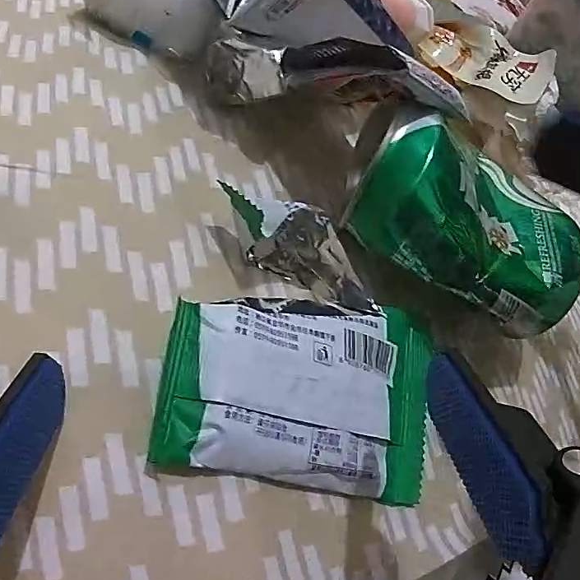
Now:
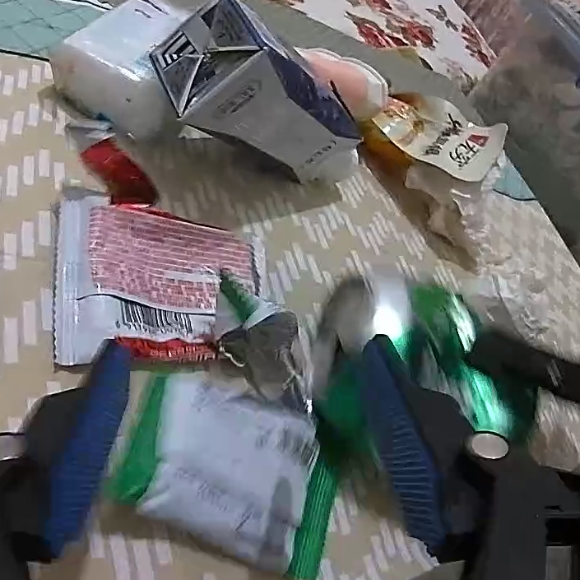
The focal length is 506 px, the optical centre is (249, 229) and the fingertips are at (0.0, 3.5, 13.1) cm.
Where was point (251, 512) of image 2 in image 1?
[325, 437]
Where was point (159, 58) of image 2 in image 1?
out of view
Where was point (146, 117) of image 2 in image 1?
[187, 31]
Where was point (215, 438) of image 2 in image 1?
[268, 361]
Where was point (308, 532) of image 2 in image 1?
[400, 451]
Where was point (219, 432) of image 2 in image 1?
[272, 353]
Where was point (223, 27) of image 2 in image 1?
out of view
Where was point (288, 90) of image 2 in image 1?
out of view
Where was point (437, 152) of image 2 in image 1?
[488, 77]
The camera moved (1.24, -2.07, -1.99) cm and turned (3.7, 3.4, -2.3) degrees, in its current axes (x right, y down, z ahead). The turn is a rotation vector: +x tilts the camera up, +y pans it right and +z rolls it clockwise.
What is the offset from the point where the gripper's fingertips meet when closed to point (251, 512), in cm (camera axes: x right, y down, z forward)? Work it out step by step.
Match in image 1: (325, 437)
Lens distortion: too large to triangulate
Depth by eye: about 14.7 cm
Right of the camera: about 0.1 cm
Down from the camera: about 9.2 cm
From the fingertips = (right, down, depth) - fingertips = (0.1, 9.2, 14.7) - (0.0, 3.5, 13.1) = (0.1, 5.7, 1.6) cm
Between the fingers? no
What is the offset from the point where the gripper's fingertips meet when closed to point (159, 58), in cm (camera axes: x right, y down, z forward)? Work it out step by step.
Match in image 1: out of view, so can't triangulate
Depth by eye: about 20.9 cm
Right of the camera: about -3.9 cm
Down from the camera: about -7.5 cm
From the fingertips = (right, down, depth) - fingertips = (-3.9, -7.5, 20.9) - (0.0, 3.5, 13.1) = (-3.9, -11.0, 7.8) cm
Between the fingers? no
